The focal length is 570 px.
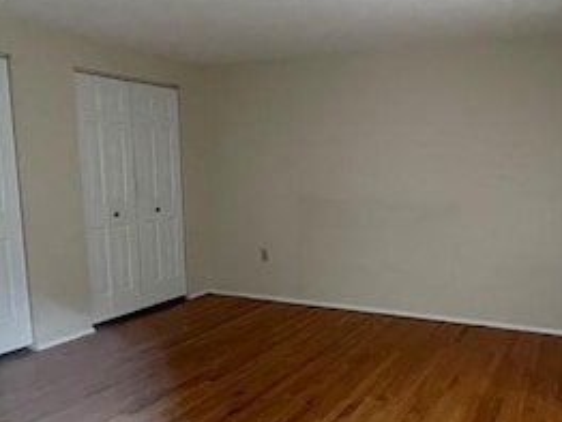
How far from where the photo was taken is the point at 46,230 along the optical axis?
4.43m

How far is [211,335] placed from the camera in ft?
15.2

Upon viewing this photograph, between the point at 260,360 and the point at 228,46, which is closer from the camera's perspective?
the point at 260,360

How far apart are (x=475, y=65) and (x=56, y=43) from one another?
3.14 metres

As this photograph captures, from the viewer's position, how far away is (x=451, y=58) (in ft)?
15.1

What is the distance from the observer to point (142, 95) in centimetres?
527

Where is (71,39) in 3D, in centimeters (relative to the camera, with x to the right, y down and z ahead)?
(-150, -124, 454)

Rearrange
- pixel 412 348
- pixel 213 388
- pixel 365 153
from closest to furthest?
pixel 213 388 → pixel 412 348 → pixel 365 153

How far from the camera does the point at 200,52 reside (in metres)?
5.14

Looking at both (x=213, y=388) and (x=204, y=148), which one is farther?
(x=204, y=148)

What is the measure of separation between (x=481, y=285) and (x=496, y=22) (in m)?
2.06

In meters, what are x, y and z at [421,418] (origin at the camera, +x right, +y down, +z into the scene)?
(0.77, 1.13, 2.95)

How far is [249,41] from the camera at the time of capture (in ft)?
15.2

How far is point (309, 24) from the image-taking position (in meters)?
4.02

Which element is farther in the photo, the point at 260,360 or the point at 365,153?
the point at 365,153

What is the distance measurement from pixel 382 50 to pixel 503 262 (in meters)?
2.04

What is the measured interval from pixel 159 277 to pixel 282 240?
120 centimetres

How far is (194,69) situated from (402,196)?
7.88 ft

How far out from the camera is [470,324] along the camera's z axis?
15.2 ft

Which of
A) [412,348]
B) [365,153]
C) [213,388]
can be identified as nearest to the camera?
[213,388]

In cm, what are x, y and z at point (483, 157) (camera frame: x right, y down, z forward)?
(166, -42, 453)

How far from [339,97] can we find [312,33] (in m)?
0.94

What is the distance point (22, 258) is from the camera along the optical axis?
4.27 meters
